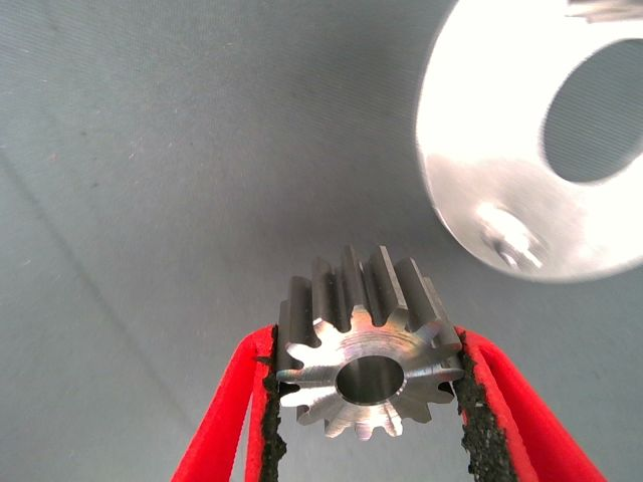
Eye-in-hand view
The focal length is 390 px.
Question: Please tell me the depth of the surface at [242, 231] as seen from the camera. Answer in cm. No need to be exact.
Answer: 17 centimeters

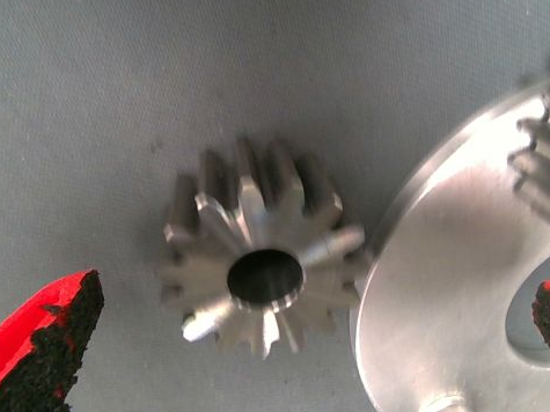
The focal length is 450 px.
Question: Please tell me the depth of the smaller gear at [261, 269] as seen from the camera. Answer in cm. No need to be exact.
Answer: 10 centimeters

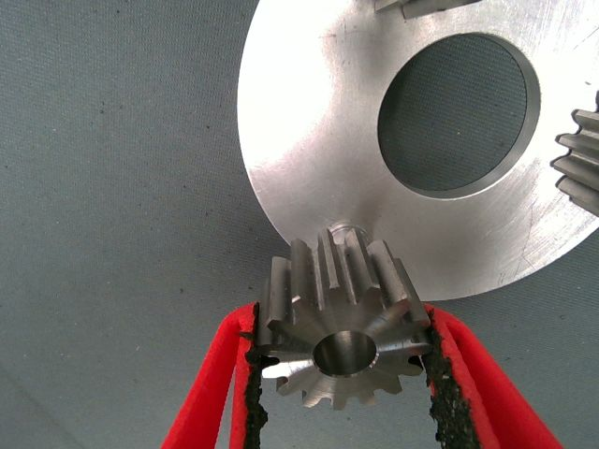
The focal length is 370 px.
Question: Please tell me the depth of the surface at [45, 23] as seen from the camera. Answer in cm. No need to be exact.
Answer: 11 centimeters

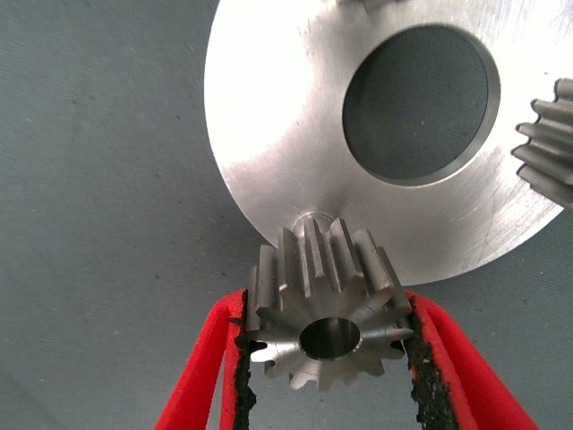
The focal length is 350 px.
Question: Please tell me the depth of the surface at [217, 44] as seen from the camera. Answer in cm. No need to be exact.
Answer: 11 centimeters

